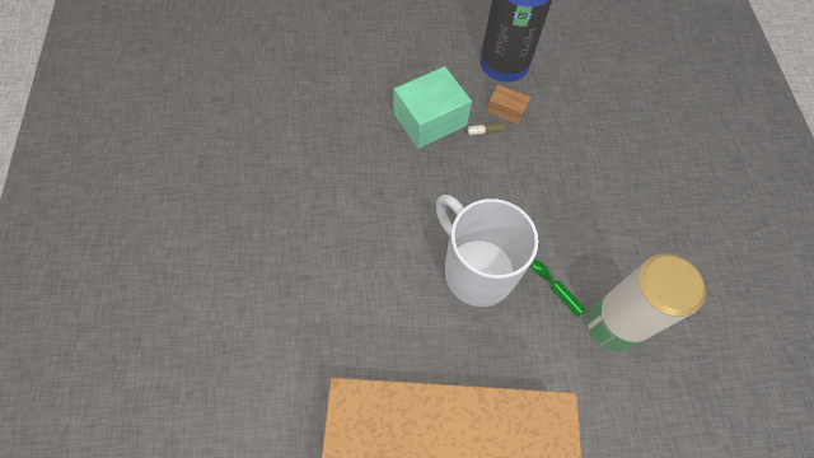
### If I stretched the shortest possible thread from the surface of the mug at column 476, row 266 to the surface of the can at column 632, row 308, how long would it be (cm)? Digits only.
8

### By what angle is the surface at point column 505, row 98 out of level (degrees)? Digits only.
1

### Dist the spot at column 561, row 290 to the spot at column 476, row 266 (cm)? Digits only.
9

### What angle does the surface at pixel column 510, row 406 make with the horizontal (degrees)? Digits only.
0

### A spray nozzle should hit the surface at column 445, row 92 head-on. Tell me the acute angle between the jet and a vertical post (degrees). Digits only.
0

